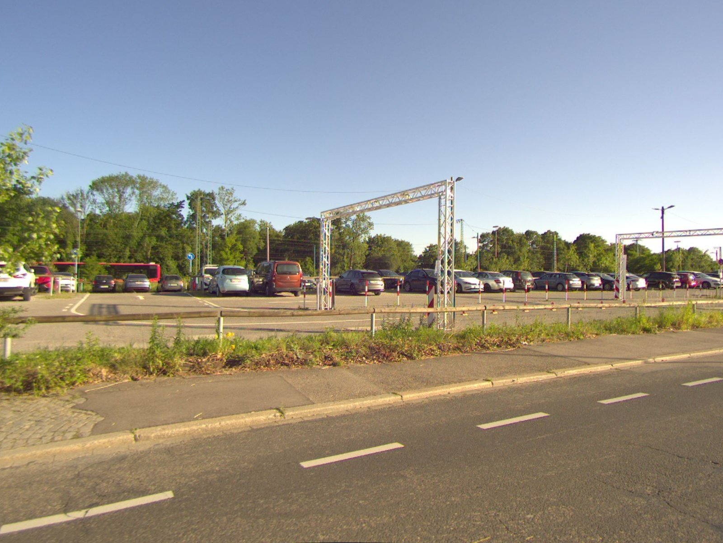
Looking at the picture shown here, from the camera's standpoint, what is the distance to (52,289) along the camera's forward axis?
71.1 feet

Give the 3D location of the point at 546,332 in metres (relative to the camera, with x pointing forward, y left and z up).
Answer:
(10.40, -4.26, -1.35)

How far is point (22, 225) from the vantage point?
18.1ft

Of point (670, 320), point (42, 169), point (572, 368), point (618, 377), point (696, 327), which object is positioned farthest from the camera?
point (670, 320)

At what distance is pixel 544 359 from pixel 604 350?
185 centimetres

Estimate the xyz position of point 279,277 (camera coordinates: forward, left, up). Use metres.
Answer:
(22.80, 4.24, -0.31)

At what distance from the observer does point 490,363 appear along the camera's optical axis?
7786 millimetres

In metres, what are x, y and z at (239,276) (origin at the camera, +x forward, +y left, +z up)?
(22.45, 6.25, -0.25)

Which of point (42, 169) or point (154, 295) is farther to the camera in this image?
point (154, 295)

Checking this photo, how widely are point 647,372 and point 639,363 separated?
1093mm

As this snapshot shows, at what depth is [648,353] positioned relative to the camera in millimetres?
8888

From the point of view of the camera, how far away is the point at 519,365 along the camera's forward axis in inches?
300

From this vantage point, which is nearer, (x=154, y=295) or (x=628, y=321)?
(x=628, y=321)

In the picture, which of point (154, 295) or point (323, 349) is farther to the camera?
point (154, 295)

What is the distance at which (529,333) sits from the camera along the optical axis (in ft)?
34.1

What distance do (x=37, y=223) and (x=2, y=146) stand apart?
1.34 m

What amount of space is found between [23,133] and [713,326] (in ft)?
53.0

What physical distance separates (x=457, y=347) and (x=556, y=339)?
2.61m

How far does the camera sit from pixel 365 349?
8113 millimetres

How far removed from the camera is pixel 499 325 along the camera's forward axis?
391 inches

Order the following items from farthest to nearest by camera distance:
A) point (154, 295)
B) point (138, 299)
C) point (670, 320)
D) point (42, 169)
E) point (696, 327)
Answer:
point (154, 295) → point (138, 299) → point (670, 320) → point (696, 327) → point (42, 169)

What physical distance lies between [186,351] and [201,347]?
273mm

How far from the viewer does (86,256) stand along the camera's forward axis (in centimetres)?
4058
